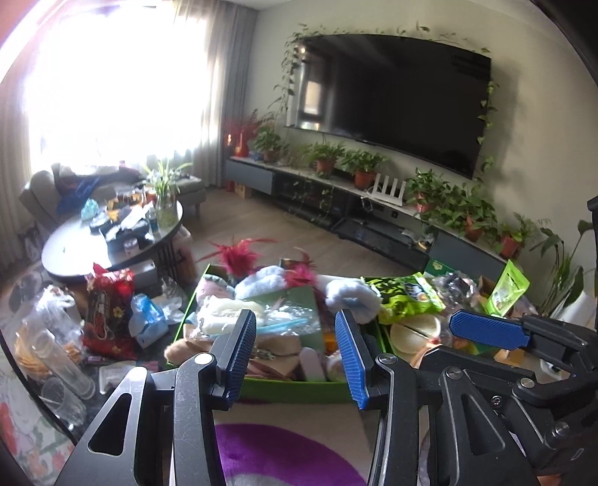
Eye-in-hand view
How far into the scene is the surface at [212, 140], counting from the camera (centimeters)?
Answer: It's roughly 215.1 cm from the lens.
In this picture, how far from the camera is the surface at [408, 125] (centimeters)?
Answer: Its depth is about 125.2 cm.
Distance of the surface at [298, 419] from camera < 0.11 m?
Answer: Nope.
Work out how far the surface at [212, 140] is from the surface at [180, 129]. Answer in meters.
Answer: It comes to 0.385 m.
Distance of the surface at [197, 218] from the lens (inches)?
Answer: I'd estimate 71.3 in.
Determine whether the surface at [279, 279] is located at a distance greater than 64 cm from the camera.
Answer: Nope.
